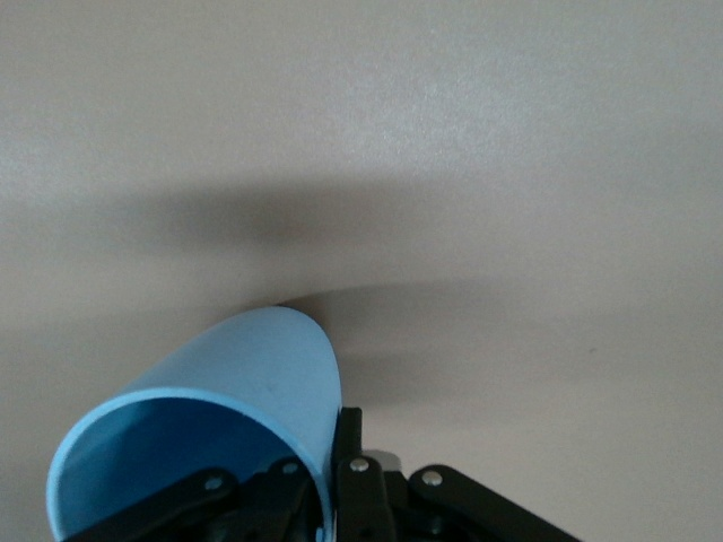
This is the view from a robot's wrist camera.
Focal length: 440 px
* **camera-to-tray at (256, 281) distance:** Not in frame.
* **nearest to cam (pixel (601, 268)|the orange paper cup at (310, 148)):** No orange paper cup in this image.
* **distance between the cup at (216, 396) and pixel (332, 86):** 0.139m.
